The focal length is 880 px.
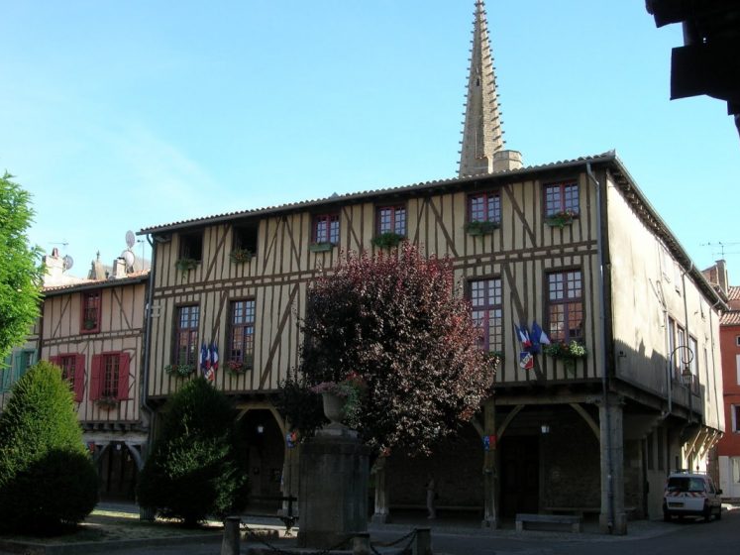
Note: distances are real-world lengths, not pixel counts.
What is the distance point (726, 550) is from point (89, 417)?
2090 cm

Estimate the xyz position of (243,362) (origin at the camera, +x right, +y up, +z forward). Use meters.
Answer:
(-3.60, -2.41, 24.85)

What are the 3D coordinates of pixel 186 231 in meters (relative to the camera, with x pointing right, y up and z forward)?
(-5.65, 1.42, 26.94)

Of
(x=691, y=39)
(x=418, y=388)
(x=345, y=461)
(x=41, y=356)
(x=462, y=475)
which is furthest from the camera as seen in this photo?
(x=41, y=356)

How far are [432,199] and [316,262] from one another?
376 centimetres

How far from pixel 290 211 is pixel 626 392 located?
1038cm

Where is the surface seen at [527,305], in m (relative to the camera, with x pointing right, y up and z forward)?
(3.78, -0.68, 21.01)

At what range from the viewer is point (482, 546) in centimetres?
1652

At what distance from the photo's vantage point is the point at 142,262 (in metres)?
51.2

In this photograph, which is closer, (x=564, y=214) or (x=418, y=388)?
(x=418, y=388)

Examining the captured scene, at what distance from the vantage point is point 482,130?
47104 mm

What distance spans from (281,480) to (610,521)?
33.0 feet

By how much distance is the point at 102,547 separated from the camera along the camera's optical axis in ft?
46.5

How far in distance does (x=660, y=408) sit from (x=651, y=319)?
2.49 meters

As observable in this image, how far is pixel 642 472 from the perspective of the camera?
2481cm

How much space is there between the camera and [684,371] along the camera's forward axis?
997 inches

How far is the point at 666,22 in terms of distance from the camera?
178 inches

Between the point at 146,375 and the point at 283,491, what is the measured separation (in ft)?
19.1

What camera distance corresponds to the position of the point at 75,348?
1209 inches

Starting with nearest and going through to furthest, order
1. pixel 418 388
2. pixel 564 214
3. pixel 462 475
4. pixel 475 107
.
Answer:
1. pixel 418 388
2. pixel 564 214
3. pixel 462 475
4. pixel 475 107

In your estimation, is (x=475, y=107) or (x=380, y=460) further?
(x=475, y=107)

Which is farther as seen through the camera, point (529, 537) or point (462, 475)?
point (462, 475)

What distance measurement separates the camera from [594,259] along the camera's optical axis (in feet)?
67.0
